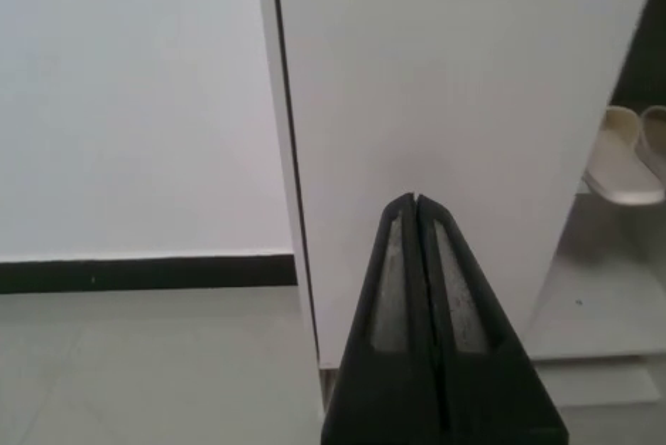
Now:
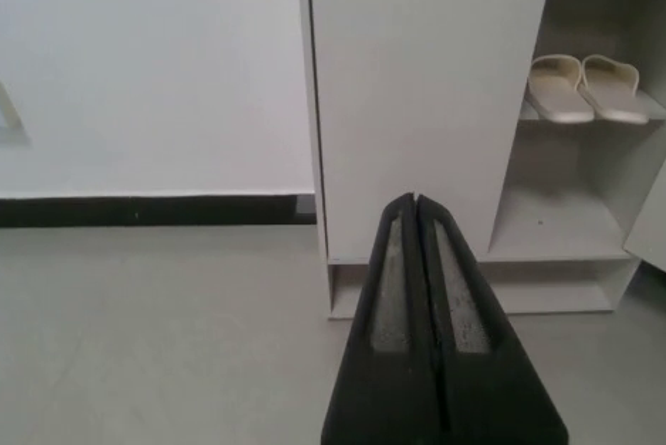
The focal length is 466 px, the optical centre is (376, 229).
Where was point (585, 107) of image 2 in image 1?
[652, 182]
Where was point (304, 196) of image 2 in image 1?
[285, 257]
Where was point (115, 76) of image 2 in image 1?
[55, 126]
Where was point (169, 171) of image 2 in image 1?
[131, 231]
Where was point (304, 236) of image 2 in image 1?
[293, 304]
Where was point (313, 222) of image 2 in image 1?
[303, 285]
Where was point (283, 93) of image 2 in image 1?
[262, 143]
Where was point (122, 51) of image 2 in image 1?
[61, 98]
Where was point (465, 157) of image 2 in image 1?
[494, 252]
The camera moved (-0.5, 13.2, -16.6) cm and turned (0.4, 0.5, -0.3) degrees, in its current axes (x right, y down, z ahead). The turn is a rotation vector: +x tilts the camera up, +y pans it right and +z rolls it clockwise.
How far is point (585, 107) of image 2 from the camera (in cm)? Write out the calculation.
In image 1: (652, 182)
Lens distortion: small
Without the rotation = (652, 182) rotated by (-0.4, -0.5, 0.3) degrees = (647, 187)
Parallax in y = 187 − 107 = 80 px
Pixels from centre = 187 − 229 = -42 px
Depth = (focal length × move down − pixels from centre × move ahead) / parallax = (466 × 13.2 − (-42) × (-16.6)) / 80 = (6151.2 − 697.2) / 80 = 5454 / 80 = 68.2 cm
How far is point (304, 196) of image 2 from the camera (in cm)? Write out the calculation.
In image 1: (285, 257)
Lens distortion: small
Without the rotation = (285, 257) rotated by (-0.4, -0.5, 0.3) degrees = (281, 260)
Parallax in y = 260 − 196 = 64 px
Pixels from centre = 260 − 229 = 31 px
Depth = (focal length × move down − pixels from centre × move ahead) / parallax = (466 × 13.2 − 31 × (-16.6)) / 64 = (6151.2 − (-514.6)) / 64 = 6665.8 / 64 = 104.2 cm
